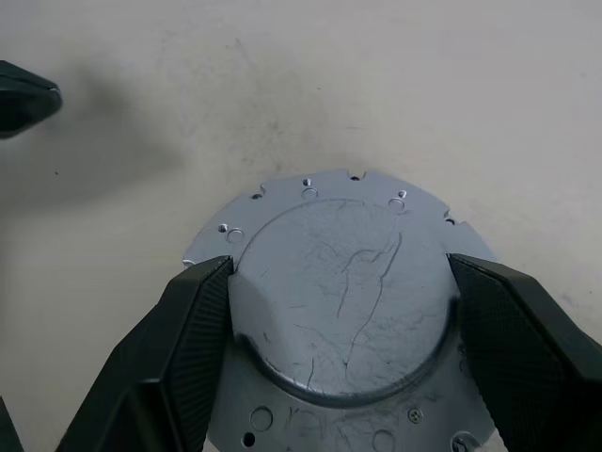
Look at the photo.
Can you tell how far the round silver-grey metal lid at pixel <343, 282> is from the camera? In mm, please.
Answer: About 92 mm.
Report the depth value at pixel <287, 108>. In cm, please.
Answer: About 17.9 cm.
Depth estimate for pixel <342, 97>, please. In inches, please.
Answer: About 7.1 in.
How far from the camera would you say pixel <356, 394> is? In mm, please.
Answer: About 78 mm.
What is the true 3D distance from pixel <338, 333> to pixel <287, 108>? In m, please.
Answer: About 0.125 m.
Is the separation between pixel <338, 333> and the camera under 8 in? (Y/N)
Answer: Y.
